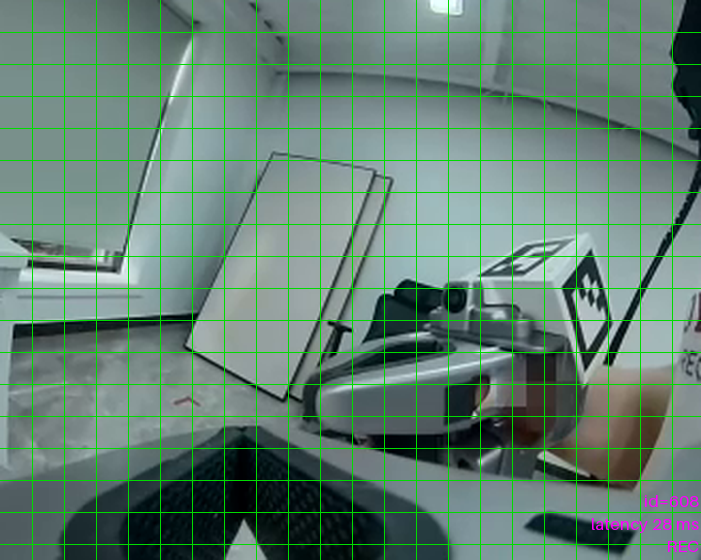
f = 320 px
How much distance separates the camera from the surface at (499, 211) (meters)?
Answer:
2.56
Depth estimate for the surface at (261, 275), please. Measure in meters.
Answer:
2.38
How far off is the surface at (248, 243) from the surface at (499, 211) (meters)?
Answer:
1.99
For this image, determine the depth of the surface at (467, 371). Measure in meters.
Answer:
0.16
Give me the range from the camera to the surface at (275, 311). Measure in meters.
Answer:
2.30
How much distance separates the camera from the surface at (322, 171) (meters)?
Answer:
2.54
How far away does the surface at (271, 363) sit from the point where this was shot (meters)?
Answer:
2.21
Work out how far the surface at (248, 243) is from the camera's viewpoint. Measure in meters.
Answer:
2.46
